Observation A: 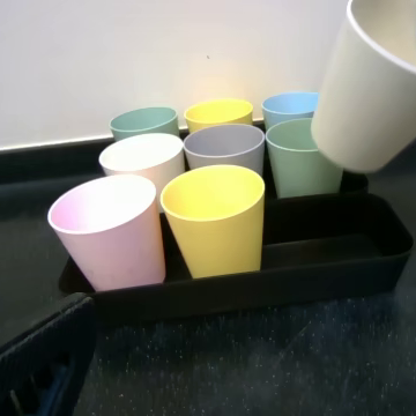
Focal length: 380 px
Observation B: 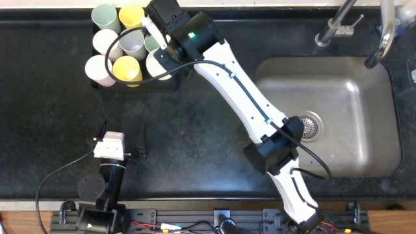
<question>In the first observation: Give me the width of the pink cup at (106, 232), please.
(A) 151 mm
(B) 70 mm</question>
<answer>B</answer>
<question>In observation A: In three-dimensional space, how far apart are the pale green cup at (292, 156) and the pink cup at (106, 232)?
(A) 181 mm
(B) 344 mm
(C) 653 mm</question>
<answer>A</answer>
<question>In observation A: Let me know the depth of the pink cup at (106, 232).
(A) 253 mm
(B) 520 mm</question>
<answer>A</answer>
